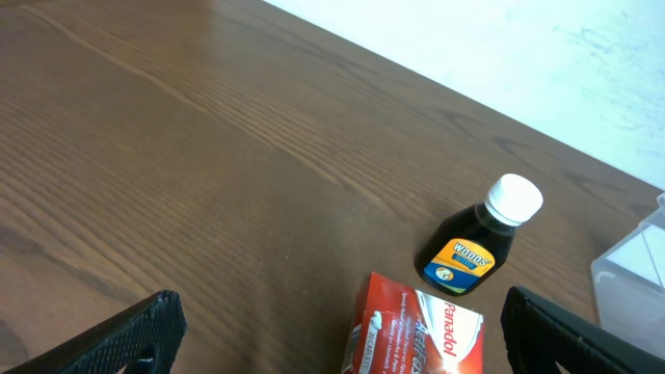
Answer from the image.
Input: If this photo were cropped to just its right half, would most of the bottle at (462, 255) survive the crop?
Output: Yes
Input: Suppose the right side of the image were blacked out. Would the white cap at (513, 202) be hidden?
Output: Yes
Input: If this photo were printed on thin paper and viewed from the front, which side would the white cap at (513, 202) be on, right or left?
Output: Right
